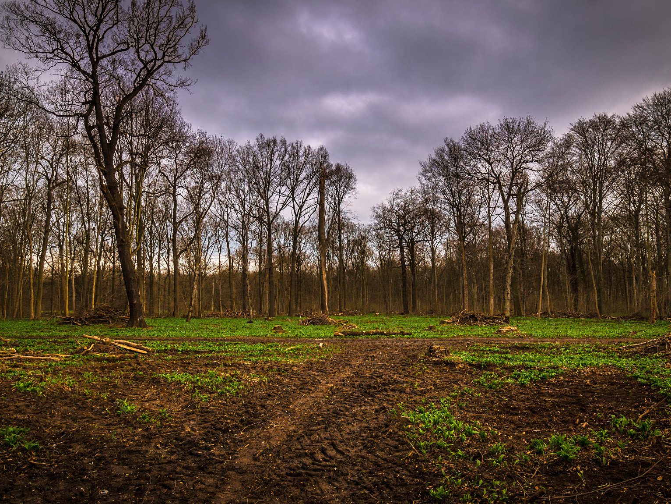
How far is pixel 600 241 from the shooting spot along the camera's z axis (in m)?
29.6

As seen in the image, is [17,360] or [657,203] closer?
[17,360]

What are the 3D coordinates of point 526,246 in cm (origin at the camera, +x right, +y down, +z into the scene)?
(2166, -56, 4101)

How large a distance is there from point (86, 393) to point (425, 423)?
541cm

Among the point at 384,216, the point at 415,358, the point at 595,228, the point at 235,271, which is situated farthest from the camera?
the point at 235,271

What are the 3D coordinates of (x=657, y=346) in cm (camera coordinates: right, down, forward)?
(802, 234, 904)

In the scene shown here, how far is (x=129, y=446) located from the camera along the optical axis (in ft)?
14.7

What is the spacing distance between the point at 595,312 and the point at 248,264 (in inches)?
1269

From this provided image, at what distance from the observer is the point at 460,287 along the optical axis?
45.3 metres

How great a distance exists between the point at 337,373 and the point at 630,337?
41.2ft

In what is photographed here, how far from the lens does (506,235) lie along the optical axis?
3197 centimetres

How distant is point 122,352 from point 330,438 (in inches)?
287

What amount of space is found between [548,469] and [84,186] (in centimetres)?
3567

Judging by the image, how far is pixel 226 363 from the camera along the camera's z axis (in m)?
8.81

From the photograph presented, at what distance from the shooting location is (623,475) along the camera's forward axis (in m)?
3.55

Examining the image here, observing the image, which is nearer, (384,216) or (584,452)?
(584,452)

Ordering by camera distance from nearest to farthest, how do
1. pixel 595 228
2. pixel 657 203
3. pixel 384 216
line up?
pixel 657 203, pixel 595 228, pixel 384 216

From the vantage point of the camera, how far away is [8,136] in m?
22.3

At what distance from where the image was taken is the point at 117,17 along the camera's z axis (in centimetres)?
1654

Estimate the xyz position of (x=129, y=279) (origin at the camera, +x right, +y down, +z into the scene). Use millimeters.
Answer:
(-10375, 1404, 18063)

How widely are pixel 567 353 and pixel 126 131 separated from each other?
23601 millimetres

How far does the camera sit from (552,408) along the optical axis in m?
5.42

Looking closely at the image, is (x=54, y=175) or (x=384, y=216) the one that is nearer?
(x=54, y=175)
